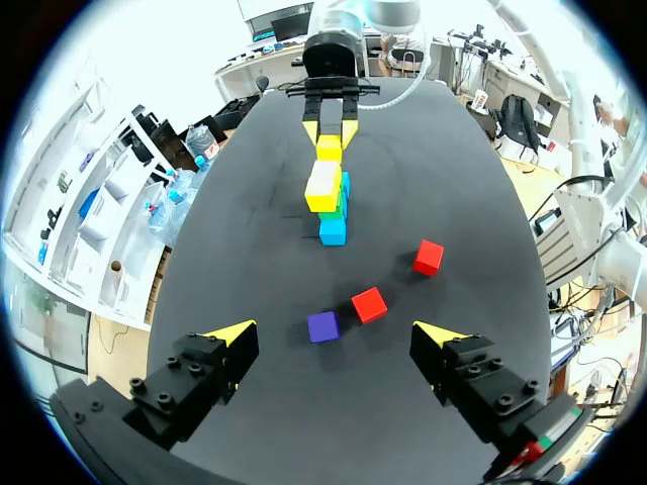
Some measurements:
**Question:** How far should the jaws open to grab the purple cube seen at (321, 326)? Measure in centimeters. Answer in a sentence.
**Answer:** The physical width of the purple cube seen at (321, 326) comes out to 3.3 centimeters.

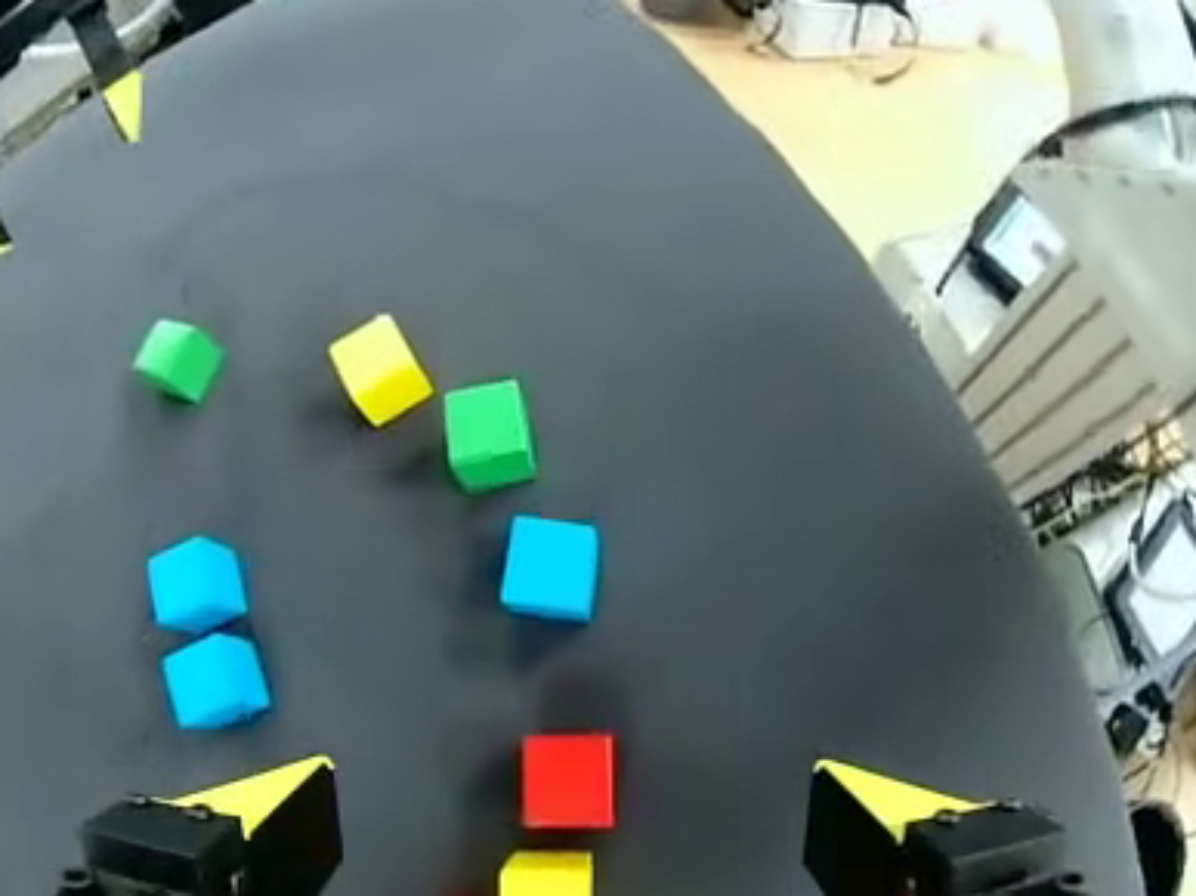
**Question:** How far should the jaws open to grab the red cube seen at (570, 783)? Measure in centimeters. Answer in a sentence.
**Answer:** The physical width of the red cube seen at (570, 783) comes out to 3.1 centimeters.

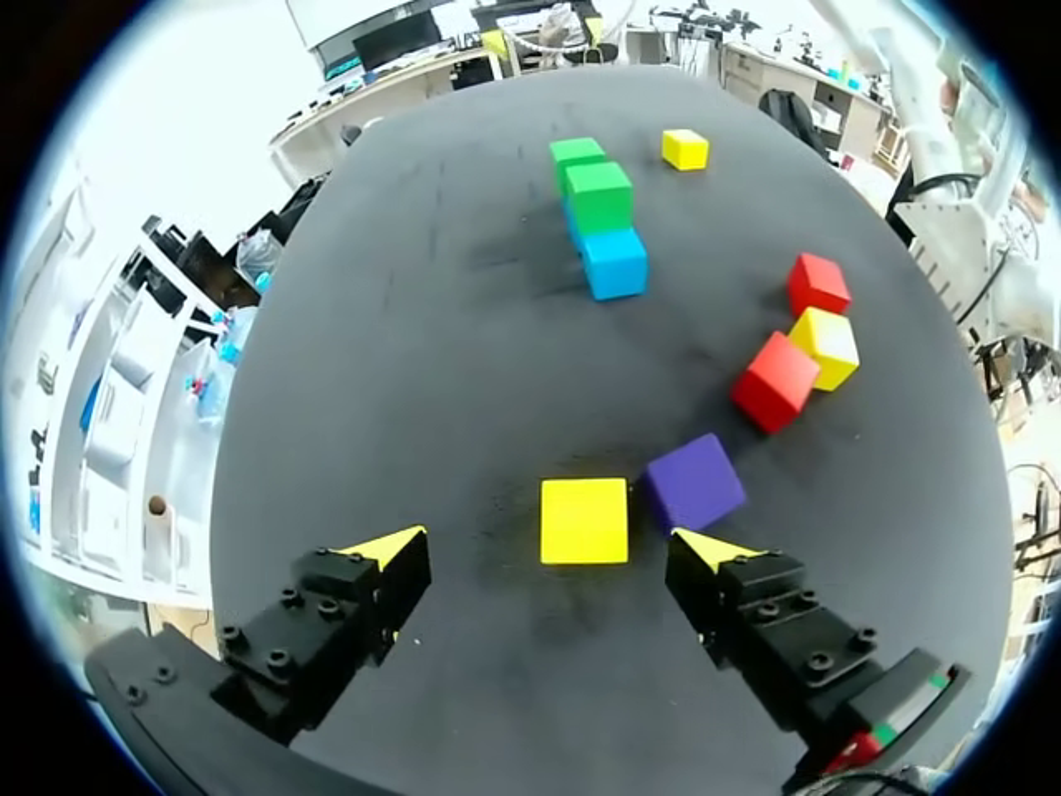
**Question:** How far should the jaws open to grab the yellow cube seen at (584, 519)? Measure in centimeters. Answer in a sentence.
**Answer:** The physical width of the yellow cube seen at (584, 519) comes out to 3.1 centimeters.

